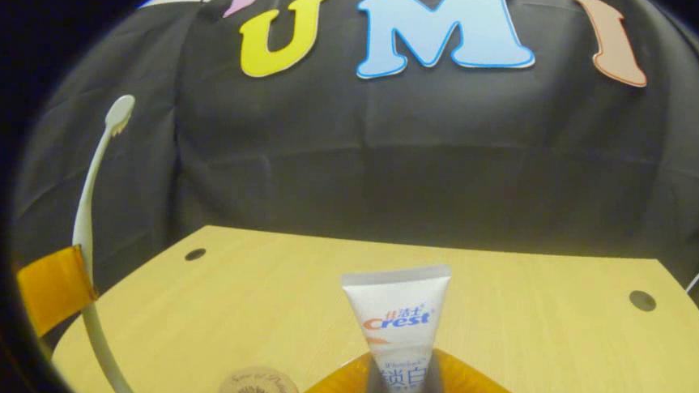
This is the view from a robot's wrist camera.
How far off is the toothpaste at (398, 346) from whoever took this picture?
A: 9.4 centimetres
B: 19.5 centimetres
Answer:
A: 9.4 centimetres
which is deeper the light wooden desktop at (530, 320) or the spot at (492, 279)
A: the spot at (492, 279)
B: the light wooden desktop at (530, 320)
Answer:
A: the spot at (492, 279)
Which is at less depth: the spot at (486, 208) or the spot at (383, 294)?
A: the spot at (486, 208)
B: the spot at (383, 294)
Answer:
B: the spot at (383, 294)
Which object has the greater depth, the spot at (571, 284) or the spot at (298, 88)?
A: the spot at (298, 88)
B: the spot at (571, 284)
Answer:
A: the spot at (298, 88)
